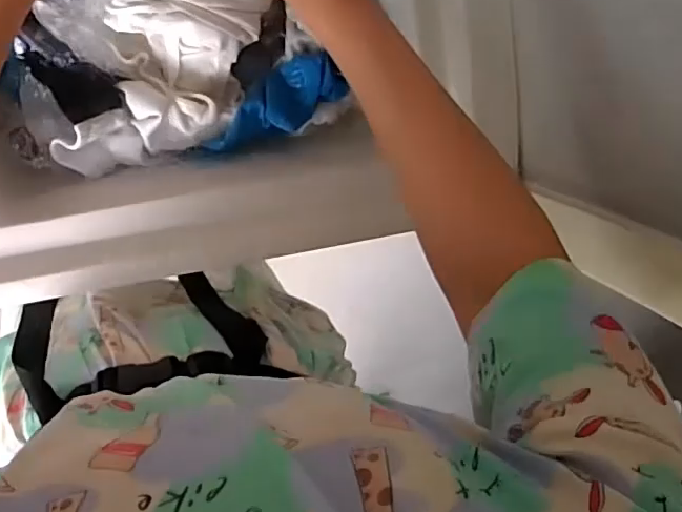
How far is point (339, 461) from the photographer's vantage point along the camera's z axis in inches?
10.55

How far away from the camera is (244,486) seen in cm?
25.1

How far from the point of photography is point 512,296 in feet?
1.16

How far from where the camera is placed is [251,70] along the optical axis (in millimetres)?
532

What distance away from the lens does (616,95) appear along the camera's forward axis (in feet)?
1.55

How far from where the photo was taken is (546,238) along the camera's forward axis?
1.278 ft

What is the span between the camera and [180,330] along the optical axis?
0.46 meters
